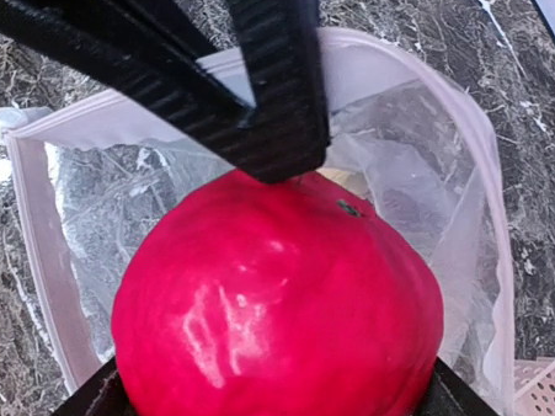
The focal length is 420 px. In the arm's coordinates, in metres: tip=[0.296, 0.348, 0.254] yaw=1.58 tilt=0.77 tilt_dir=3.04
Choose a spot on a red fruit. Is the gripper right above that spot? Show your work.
Red fruit: pixel (277, 309)
Spot straight below the gripper: (276, 376)
Gap right in the picture ≈ -0.003 m
Gap up in the picture ≈ 0.017 m
Picture right, in the arm's axes = (cos(yaw), sin(yaw)) = (cos(1.58), sin(1.58)) = (-0.009, 1.000)
Picture up, in the arm's axes = (-sin(yaw), cos(yaw)) = (-1.000, -0.009)
Move = gap right × picture right + gap up × picture up = -0.003 × (-0.009, 1.000) + 0.017 × (-1.000, -0.009) = (-0.017, -0.003) m
New position = tip + move = (0.296, 0.348) + (-0.017, -0.003) = (0.279, 0.345) m
Distance to move = √((-0.017)² + (-0.003)²) = 0.017 m
Lined up (within 0.02 m)? 0.017 < 0.02, so yes
